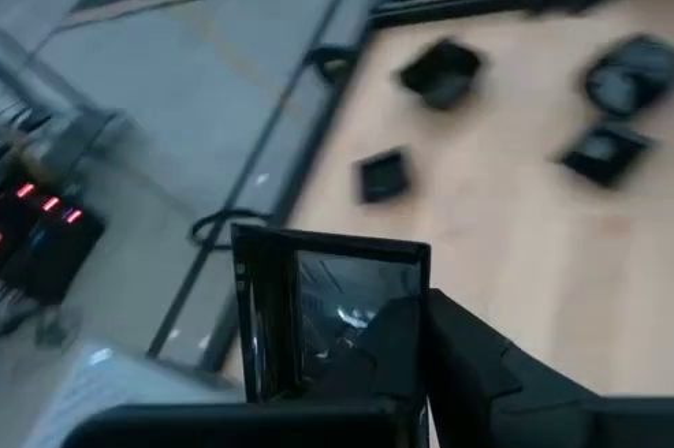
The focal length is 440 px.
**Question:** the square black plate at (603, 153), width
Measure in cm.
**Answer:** 5.8 cm

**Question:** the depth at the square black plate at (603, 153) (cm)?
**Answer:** 39.6 cm

